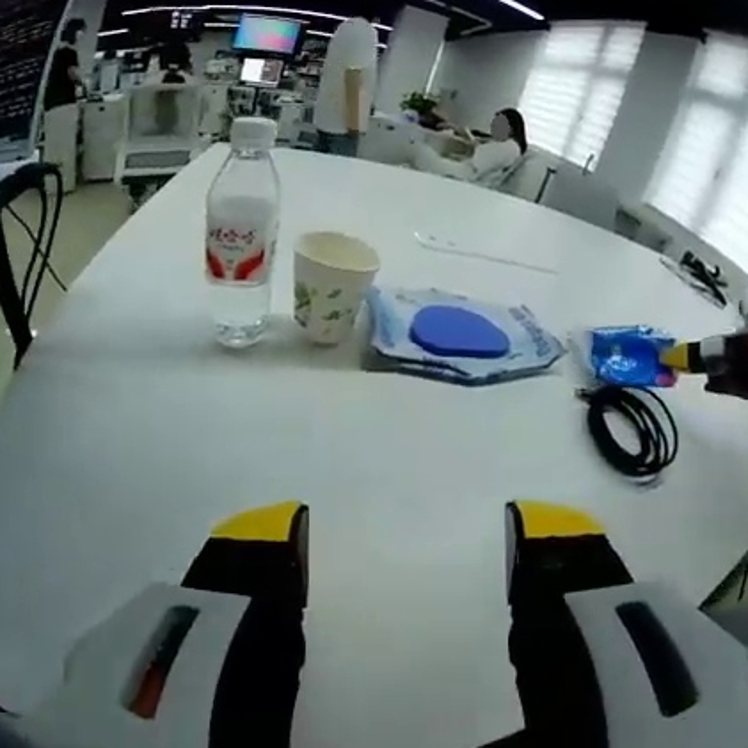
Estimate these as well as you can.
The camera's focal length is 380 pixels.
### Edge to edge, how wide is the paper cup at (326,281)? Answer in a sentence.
A gripper closing on the paper cup at (326,281) needs an opening of about 2.2 inches.

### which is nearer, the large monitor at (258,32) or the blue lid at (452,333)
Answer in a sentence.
Between the large monitor at (258,32) and the blue lid at (452,333), the one closer to the camera is the blue lid.

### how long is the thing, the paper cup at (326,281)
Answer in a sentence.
Physically, the paper cup at (326,281) is about 3.6 inches in length.

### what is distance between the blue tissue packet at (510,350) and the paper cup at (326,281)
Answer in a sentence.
The straight-line distance between the blue tissue packet at (510,350) and the paper cup at (326,281) is 8.3 inches.

